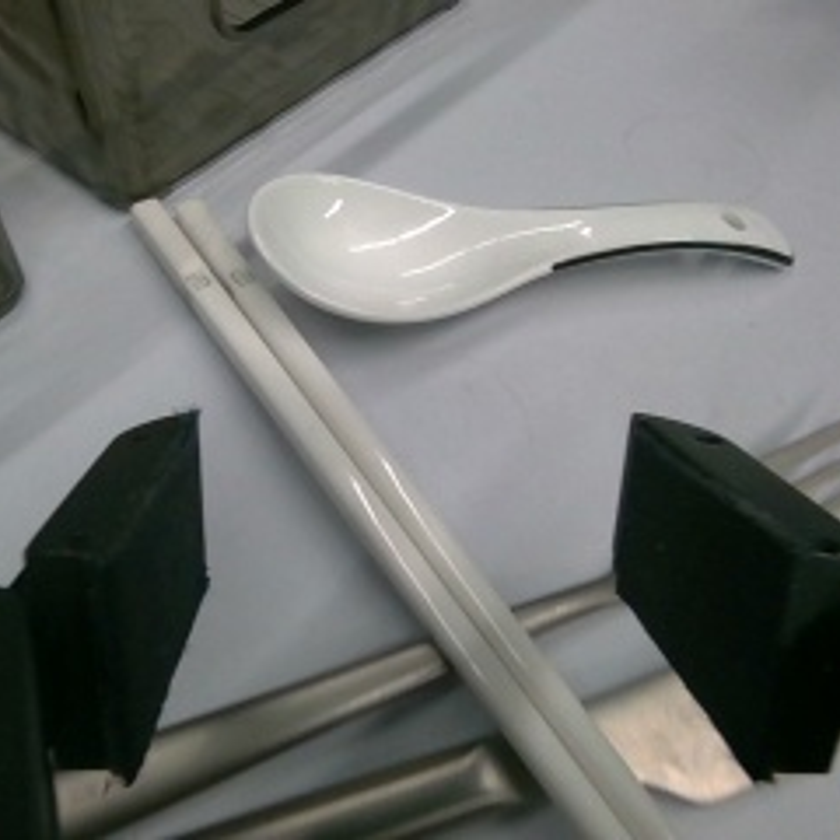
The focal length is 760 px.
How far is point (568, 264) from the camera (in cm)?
17.3
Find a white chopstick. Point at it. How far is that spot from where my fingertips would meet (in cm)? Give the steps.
Where the fingertips would meet: pixel (411, 470), depth ~ 11.4 cm
White chopstick: pixel (579, 771), depth ~ 12.2 cm
Forward = object depth - fingertip depth = 12.2 - 11.4 = 0.8 cm
Right of the fingertips ~ 2.8 cm
Down from the fingertips ~ 4.9 cm
Straight-line distance = sqrt(forward**2 + right**2 + down**2) = sqrt(0.8**2 + 2.8**2 + 4.9**2) = 5.7 cm
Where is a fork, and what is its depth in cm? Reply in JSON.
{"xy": [215, 743], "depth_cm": 12.2}
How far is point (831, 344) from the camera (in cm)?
17.7
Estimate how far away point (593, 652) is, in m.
0.135
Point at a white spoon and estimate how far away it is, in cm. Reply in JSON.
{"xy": [390, 253], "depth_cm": 17.1}
